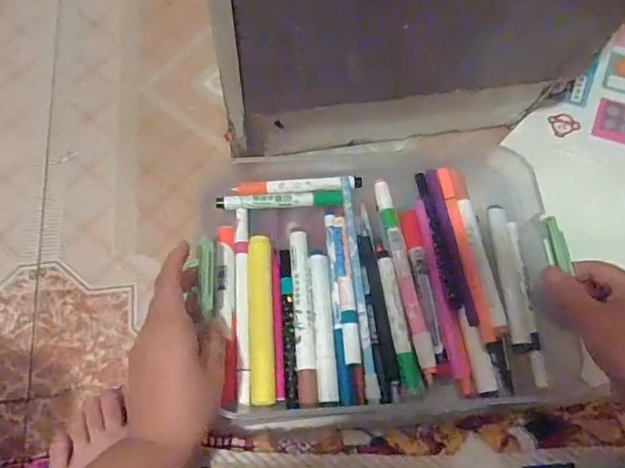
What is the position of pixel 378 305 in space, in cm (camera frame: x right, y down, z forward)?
(5.3, 5.7, 43.1)

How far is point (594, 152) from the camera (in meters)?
0.549

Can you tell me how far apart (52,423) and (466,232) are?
38.3 centimetres

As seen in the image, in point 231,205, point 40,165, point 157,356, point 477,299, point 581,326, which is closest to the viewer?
point 157,356

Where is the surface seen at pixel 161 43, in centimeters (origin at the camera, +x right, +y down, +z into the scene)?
(-16.9, -21.3, 59.9)

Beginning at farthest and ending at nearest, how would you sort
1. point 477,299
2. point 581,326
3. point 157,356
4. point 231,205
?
point 231,205
point 477,299
point 581,326
point 157,356

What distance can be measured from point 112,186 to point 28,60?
0.192 m

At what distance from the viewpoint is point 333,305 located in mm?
435

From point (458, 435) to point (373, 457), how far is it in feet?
0.223

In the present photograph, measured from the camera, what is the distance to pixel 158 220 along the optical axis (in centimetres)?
52.4

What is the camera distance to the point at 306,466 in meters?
0.389

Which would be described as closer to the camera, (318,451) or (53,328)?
(318,451)

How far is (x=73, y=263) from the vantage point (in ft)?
1.638

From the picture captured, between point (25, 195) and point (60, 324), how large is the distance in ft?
0.454

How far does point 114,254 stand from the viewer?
50.6 centimetres

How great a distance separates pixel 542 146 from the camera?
1.827 feet

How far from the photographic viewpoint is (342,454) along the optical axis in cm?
39.4

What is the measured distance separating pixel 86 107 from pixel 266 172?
211mm

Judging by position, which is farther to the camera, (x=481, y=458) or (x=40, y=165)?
(x=40, y=165)

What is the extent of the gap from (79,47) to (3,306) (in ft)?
0.974

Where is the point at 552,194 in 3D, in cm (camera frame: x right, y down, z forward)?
(24.8, -4.1, 55.4)

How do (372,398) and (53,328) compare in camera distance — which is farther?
(53,328)

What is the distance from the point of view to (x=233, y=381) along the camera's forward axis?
1.344 feet
